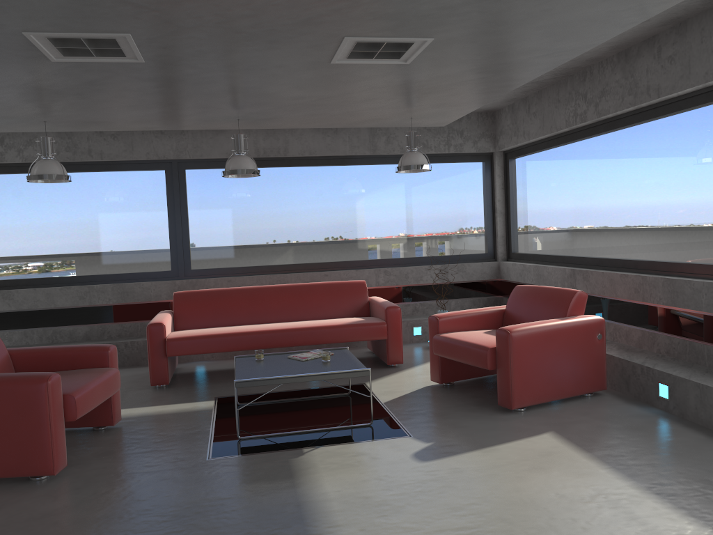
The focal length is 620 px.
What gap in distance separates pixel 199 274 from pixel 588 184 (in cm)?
472

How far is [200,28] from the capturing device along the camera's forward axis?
3.44 metres

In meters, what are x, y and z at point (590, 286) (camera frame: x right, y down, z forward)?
(2.39, 0.20, 6.31)

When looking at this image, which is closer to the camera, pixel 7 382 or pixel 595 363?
pixel 7 382

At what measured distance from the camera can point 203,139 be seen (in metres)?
7.64

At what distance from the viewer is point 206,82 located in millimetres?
4644

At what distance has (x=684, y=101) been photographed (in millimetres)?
5053

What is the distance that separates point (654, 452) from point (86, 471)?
363 cm

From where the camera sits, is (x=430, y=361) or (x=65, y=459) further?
(x=430, y=361)

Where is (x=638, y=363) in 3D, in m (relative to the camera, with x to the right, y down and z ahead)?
(2.29, 0.78, 5.01)

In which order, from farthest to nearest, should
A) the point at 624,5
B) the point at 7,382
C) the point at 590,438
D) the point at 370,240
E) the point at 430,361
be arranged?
the point at 370,240
the point at 430,361
the point at 590,438
the point at 7,382
the point at 624,5

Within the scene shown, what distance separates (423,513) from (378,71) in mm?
3039

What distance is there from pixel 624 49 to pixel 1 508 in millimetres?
5901

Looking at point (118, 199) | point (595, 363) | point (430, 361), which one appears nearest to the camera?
point (595, 363)

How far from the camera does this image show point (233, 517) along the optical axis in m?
3.26

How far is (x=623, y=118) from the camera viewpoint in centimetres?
584

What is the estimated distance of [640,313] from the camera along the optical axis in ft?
18.2

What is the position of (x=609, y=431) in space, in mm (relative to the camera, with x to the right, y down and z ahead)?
(1765, 1144, 4307)

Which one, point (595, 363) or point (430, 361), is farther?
point (430, 361)

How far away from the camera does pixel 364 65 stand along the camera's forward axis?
436 cm

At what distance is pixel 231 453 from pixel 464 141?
18.2 feet

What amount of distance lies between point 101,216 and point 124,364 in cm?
184

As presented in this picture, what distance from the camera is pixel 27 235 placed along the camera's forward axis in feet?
24.4
